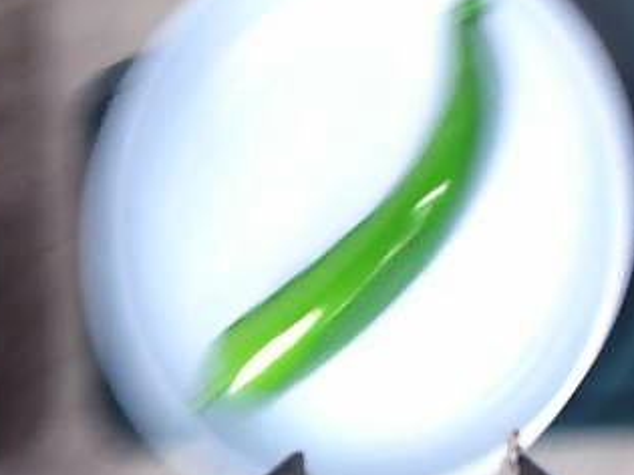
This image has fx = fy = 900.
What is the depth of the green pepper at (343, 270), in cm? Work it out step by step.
Physical span ≈ 13.9 cm
Endpoints: (248, 405), (485, 72)
Apparent span = √((485 − 248)² + (405 − 72)²) = 409 px
Depth = focal length × physical span / apparent span = 900 × 13.9 / 409 = 30.6 cm
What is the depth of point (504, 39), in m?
0.293
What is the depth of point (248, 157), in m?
0.344
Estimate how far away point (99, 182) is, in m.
0.378
